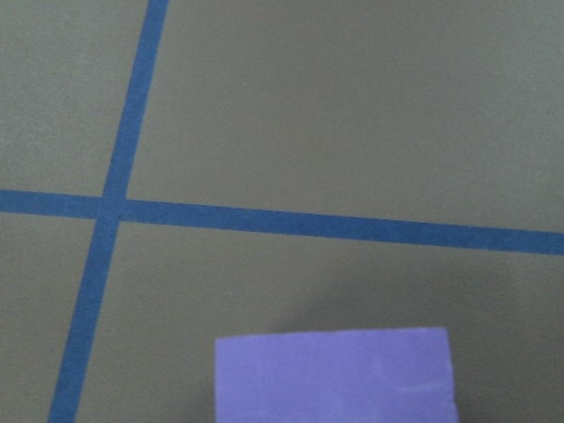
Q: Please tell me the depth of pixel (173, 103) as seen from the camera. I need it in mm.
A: 219 mm.
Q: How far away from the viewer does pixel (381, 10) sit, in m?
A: 0.235 m.
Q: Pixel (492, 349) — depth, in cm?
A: 18.3 cm.
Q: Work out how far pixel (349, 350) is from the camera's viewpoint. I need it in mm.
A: 128 mm.
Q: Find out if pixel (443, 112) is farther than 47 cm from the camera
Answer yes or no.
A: No.
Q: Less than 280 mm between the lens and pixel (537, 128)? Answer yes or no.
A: Yes.
